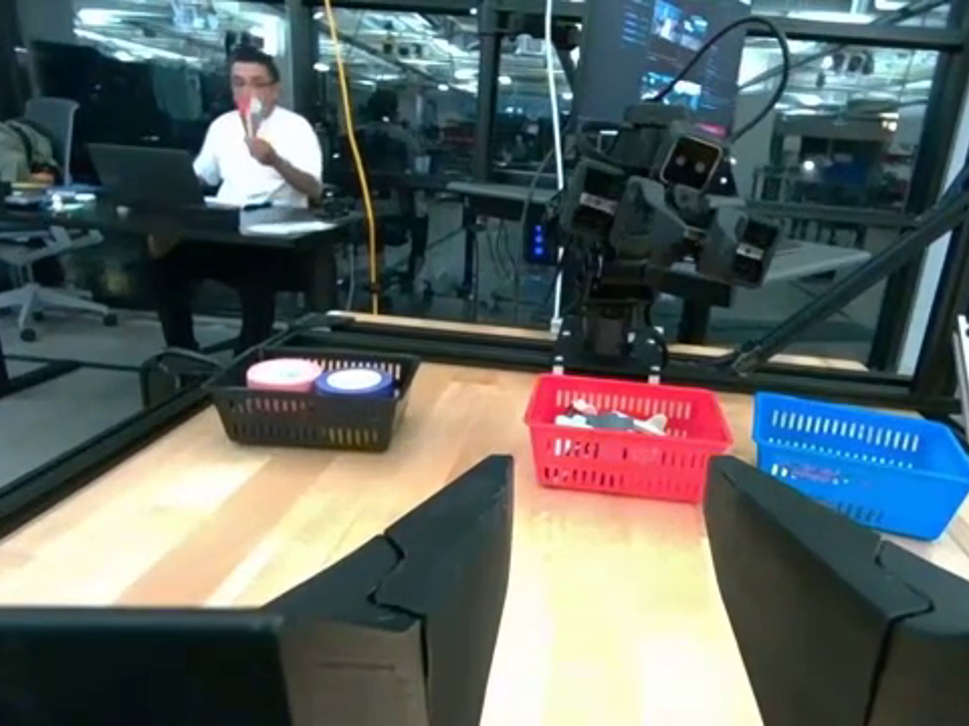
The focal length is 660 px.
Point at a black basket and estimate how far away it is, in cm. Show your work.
Location: (269, 416)
Endpoints: (210, 392), (405, 403)
Size in the image = √((405 − 210)² + (403 − 392)²) = 195 px
True size ≈ 15.1 cm
Depth = focal length × true size ÷ size in the image = 660 × 15.1 ÷ 195 = 51.1 cm
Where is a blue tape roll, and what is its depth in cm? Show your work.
Location: (350, 382)
Endpoints: (318, 380), (394, 383)
Size in the image = √((394 − 318)² + (383 − 380)²) = 76 px
True size ≈ 6.3 cm
Depth = focal length × true size ÷ size in the image = 660 × 6.3 ÷ 76 = 54.7 cm
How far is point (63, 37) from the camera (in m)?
3.257
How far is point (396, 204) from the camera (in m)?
3.109
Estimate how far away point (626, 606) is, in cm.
38.1
